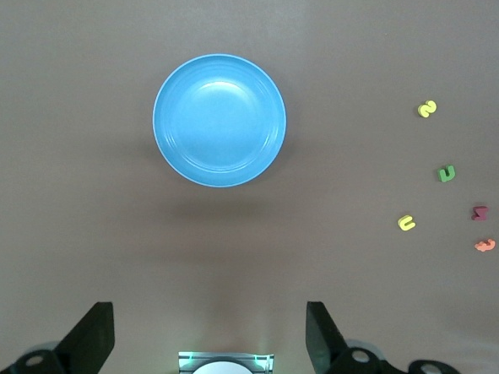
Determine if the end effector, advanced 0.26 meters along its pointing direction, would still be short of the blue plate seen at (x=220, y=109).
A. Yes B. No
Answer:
A
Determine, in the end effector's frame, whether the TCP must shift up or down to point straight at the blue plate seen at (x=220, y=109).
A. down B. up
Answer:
B
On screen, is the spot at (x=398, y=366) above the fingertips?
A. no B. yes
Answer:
A
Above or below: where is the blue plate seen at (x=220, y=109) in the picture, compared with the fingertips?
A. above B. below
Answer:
A
